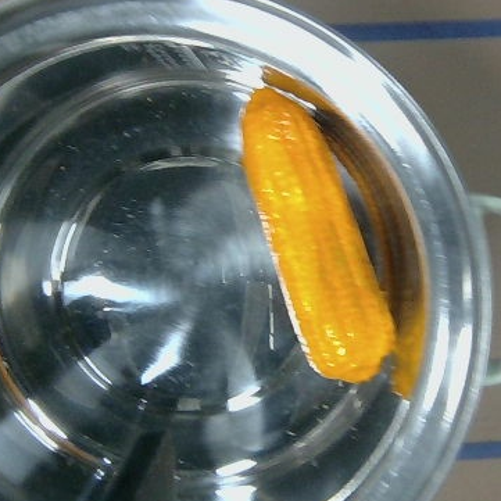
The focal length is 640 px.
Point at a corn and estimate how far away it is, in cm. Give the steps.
Pixel: (339, 314)
Edge pixels: (258, 89), (364, 380)
Apparent span = sqrt((364 - 258)^2 + (380 - 89)^2) = 310 px
Actual span: about 13.1 cm
Depth = focal length * actual span / apparent span = 640 * 13.1 / 310 = 27.0 cm
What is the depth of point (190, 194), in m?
0.326
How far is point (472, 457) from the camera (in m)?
0.363
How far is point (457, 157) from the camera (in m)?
0.355
